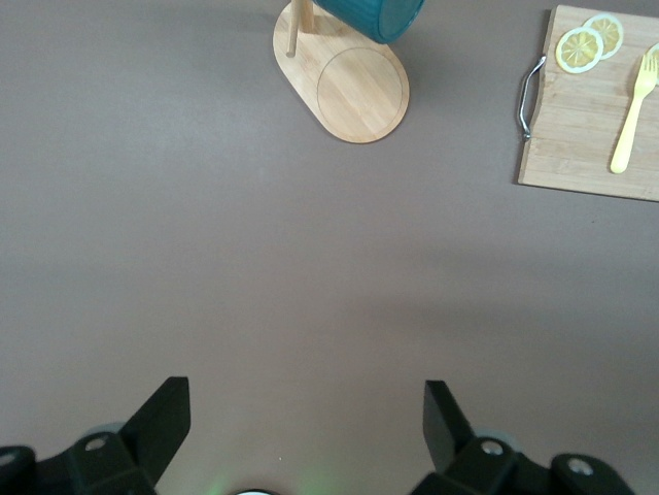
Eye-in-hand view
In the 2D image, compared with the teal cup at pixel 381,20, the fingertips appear lower.
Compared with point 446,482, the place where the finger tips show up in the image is higher.
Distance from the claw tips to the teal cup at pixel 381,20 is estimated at 12 in.
